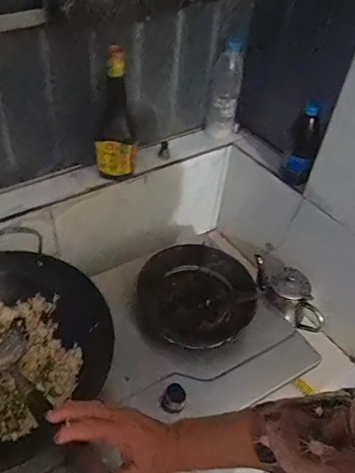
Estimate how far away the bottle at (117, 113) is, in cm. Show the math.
Edges: (110, 47), (122, 178)
True size ≈ 25.2 cm
Size in the image = sqrt((122 - 110)^2 + (178 - 47)^2) = 132 px
Focal length ≈ 430 px
Distance from the camera = focal length * true size / size in the image = 430 * 25.2 / 132 = 82.1 cm
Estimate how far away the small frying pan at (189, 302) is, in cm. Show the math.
Edges: (135, 294), (258, 294)
True size ≈ 25.9 cm
Size in the image = 258 - 135 = 123 px
Distance from the camera = focal length * true size / size in the image = 430 * 25.9 / 123 = 90.5 cm
